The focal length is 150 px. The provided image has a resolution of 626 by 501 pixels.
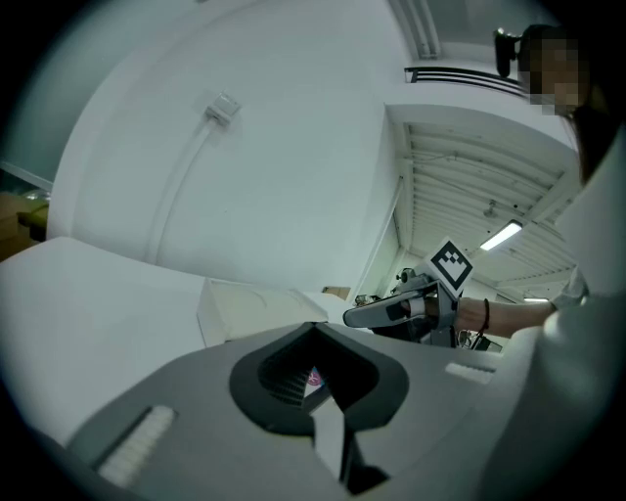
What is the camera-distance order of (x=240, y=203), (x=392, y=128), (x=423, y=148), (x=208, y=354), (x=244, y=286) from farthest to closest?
(x=423, y=148) → (x=392, y=128) → (x=240, y=203) → (x=244, y=286) → (x=208, y=354)

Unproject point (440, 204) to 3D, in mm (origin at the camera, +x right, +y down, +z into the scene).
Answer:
(2358, -849, 2150)

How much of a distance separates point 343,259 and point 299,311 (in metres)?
1.04

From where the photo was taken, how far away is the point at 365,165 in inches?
40.62

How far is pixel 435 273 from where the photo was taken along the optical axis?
15.3cm

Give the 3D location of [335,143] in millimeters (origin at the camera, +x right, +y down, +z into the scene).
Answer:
(130, -599, 716)

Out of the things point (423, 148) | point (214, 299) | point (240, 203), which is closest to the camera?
point (214, 299)

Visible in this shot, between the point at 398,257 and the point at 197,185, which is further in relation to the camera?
the point at 398,257

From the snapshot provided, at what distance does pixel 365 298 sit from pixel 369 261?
1.83 metres

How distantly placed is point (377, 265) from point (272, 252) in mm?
3229

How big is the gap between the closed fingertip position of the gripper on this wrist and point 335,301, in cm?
67.4

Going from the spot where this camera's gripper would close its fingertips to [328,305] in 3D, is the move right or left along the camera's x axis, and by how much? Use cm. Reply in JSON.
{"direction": "right", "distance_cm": 6.3}

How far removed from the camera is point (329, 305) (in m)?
0.66

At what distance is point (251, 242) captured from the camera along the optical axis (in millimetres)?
575

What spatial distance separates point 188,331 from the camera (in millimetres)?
201

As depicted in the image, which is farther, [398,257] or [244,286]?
[398,257]

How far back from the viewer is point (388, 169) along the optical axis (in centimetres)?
143.6

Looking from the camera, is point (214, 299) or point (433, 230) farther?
point (433, 230)

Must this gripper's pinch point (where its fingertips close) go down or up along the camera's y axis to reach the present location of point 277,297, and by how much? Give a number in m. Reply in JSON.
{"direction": "down", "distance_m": 0.057}

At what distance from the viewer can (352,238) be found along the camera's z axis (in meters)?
1.28

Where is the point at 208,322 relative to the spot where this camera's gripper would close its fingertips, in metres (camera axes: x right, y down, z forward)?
(-0.174, 0.063, 0.084)

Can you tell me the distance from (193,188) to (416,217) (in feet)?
13.19

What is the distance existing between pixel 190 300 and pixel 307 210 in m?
0.63

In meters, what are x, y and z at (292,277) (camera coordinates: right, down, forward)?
(-0.116, 0.161, 0.848)

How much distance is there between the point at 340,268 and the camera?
51.85 inches

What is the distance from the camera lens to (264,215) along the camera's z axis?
0.58m

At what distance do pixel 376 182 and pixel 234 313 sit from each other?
1491mm
